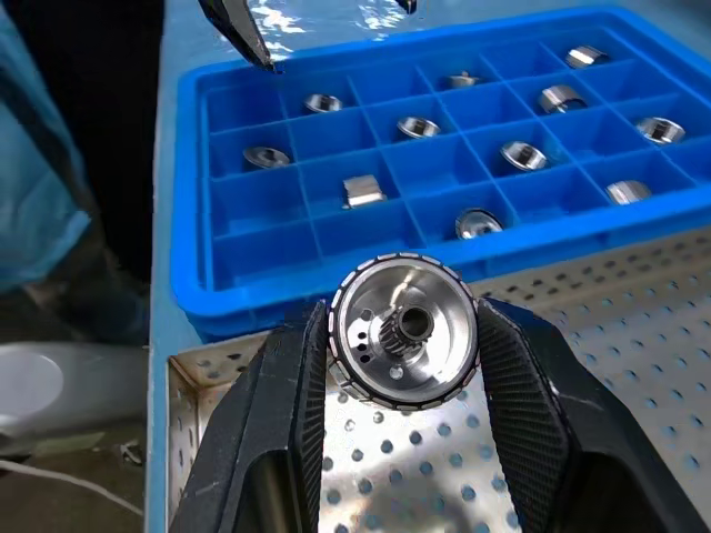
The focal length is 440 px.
- Say which is nearer to the lens: the point at x=597, y=53 or the point at x=637, y=198.
= point at x=637, y=198
- Give the depth of the point at x=678, y=88 relative to the camera. In centimetres, please.
= 29.5
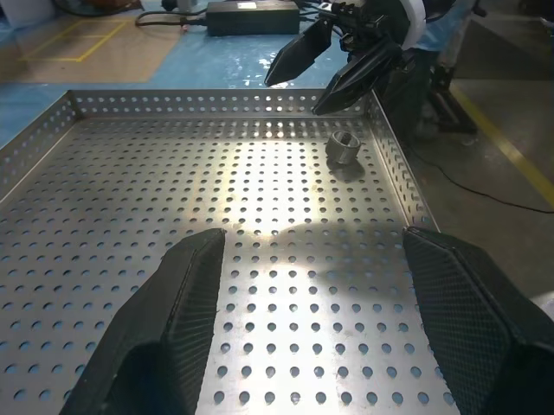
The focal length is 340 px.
- Say which is nearer to the lens: the point at x=83, y=114 or the point at x=61, y=376.
= point at x=61, y=376
- Give the depth of the point at x=177, y=254 relative to the camera. In centimetres, please.
= 8.3
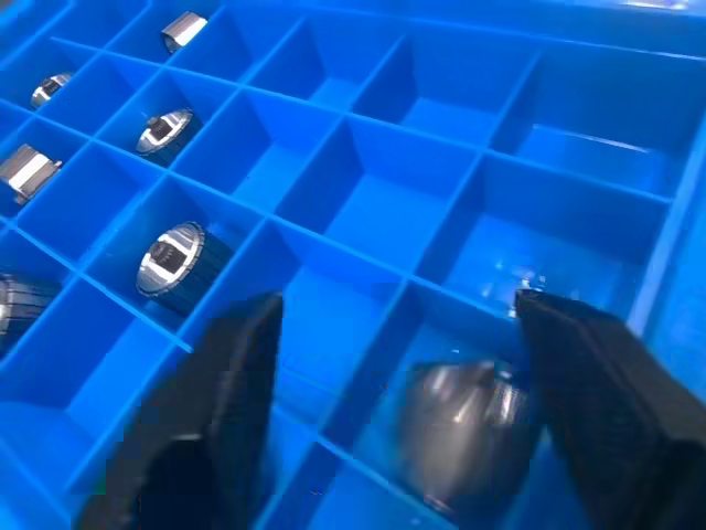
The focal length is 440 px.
- Say which is nearer to the lens: the point at x=446, y=107 or the point at x=11, y=384.
= point at x=11, y=384
- Give the depth of the point at x=179, y=138 relative to the camera. In centimetres, please.
= 20.5
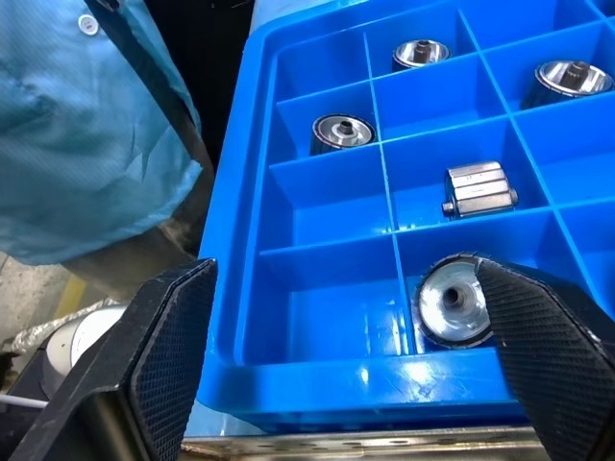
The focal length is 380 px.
- Give the depth of the point at x=348, y=304 relative to the camera. In centimetres, please.
= 16.2
